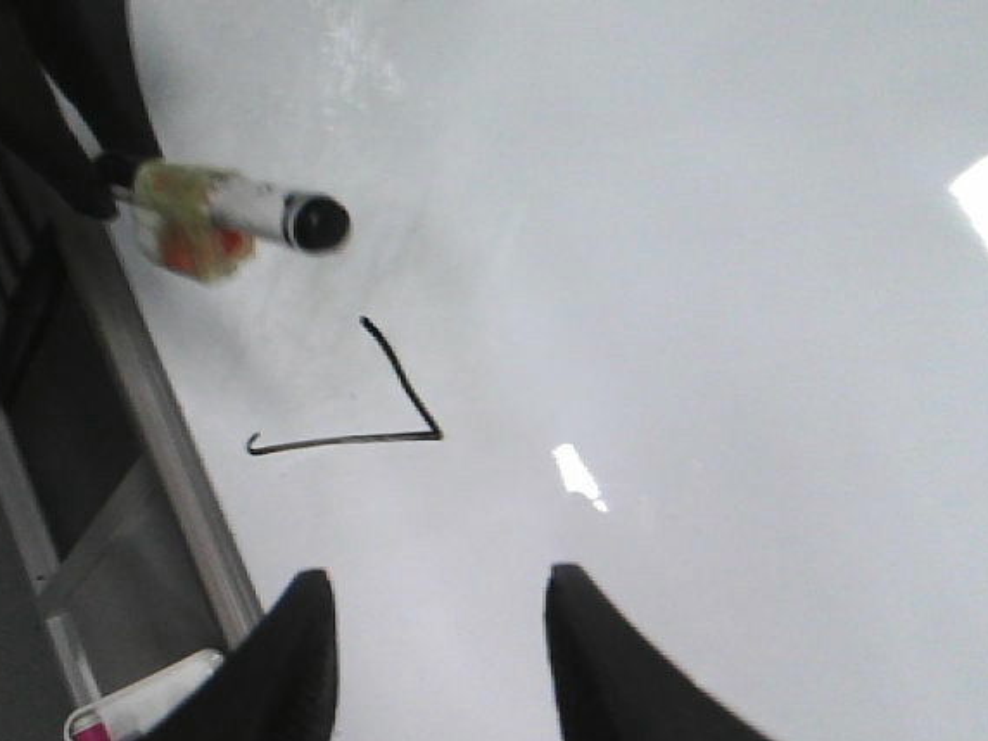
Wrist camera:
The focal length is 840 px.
To face the whiteboard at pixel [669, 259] head-on, the arm should shift in its camera frame up.
The left/right gap between the gripper fingers and the whiteboard measures 8.0 cm to the right.
Moving straight along its axis, the tool tip reaches the level of the whiteboard after 20.1 cm.
